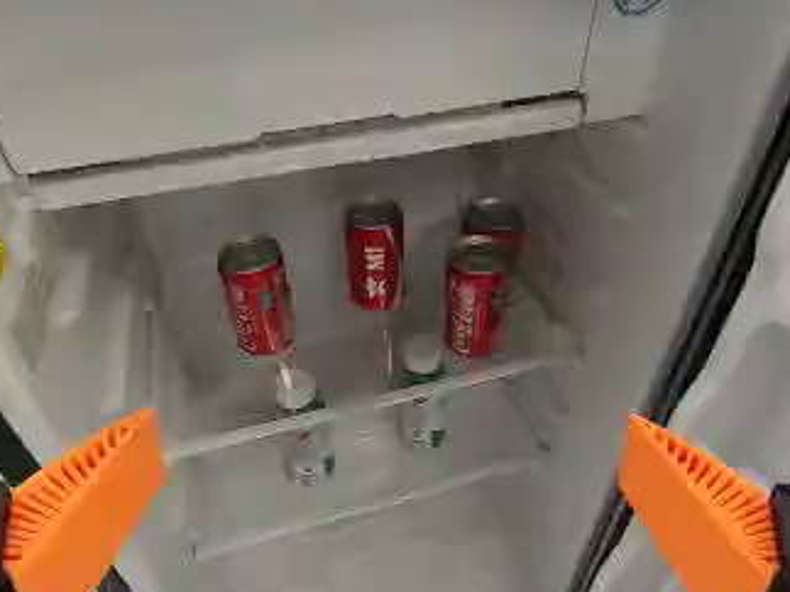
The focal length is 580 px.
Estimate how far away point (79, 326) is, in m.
0.38
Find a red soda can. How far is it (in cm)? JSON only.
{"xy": [480, 260], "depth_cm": 49.8}
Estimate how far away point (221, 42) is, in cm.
28.7
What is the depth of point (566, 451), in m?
0.62
